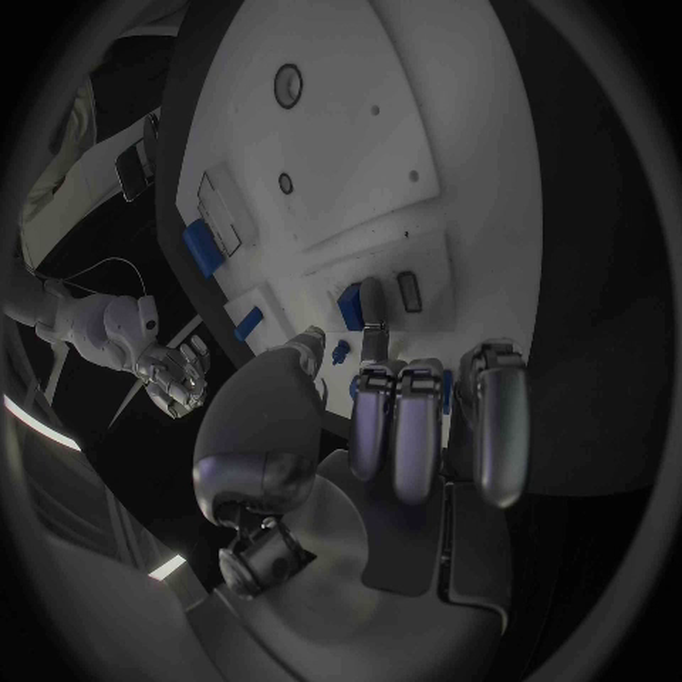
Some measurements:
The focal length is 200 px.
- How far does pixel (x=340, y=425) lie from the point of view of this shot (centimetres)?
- 38.0 cm
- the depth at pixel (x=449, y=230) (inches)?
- 3.4 in
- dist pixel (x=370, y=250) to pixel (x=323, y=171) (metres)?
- 0.048 m
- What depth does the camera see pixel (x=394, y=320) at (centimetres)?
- 13.4 cm
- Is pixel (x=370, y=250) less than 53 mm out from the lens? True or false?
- false
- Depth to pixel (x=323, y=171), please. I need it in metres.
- 0.094 m
